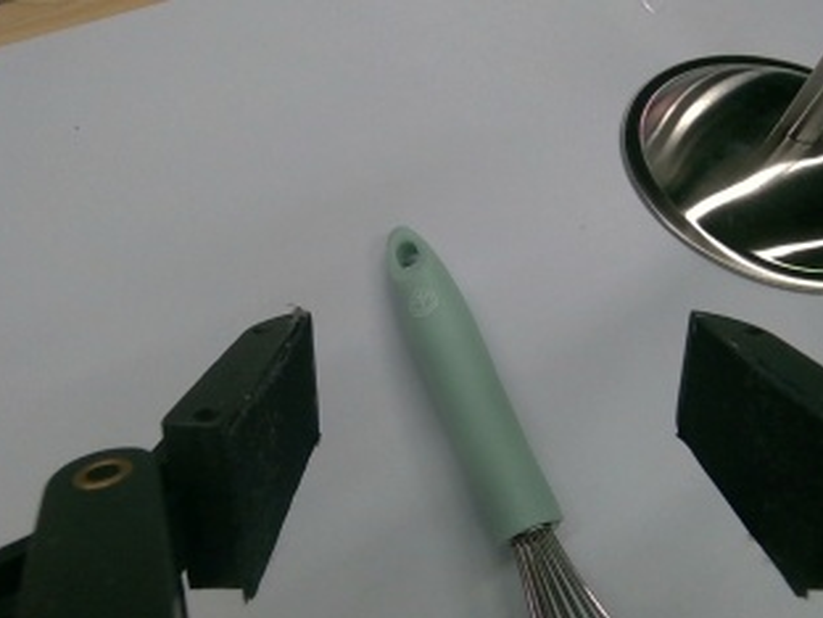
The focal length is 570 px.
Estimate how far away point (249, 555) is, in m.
0.074
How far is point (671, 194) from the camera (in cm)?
25.5
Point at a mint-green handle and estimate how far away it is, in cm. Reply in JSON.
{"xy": [439, 326], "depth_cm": 19.6}
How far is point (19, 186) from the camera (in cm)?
25.3
